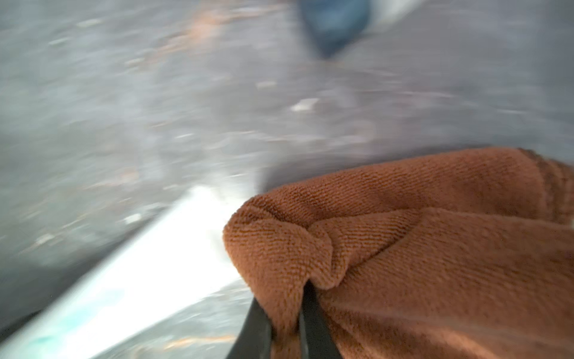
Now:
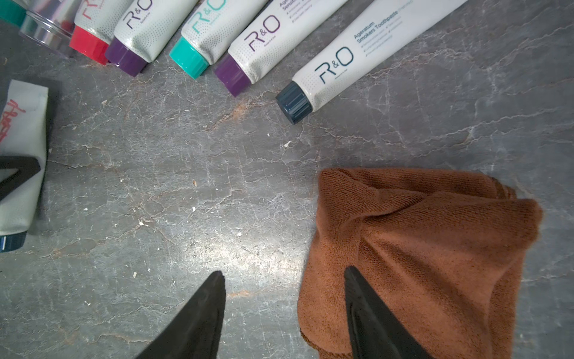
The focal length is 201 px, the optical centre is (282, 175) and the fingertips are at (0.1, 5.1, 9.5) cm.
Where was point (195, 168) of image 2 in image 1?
[126, 147]
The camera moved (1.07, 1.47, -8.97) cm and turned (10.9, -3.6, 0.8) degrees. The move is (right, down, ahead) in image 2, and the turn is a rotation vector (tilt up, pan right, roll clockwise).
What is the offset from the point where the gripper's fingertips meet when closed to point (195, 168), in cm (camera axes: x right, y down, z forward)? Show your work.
Match in image 1: (126, 147)
Lens distortion: small
With the camera's turn undone = (126, 147) rotated by (-10.9, 3.6, -0.8) degrees = (146, 188)
Parallax in x = 146 - 195 = -49 px
Pixels from centre = 146 - 282 = -136 px
Depth = (focal length * move right - pixels from centre * move ahead) / parallax = (201 * 1.07 - (-136) * (-8.97)) / (-49) = (215.07 - 1219.92) / (-49) = -1004.85 / (-49) = 20.5 cm
Right of the camera = (x - centre x) * depth / focal length = (195 - 282) * 20.5 / 201 = -8.9 cm
Down from the camera = (y - centre y) * depth / focal length = (168 - 175) * 20.5 / 201 = -0.7 cm
Offset = (right, down, depth) - fingertips = (-8.9, -0.7, 20.5) - (0.1, 5.1, 9.5) = (-9.0, -5.8, 11.0) cm
Is that point where the fingertips would close? no
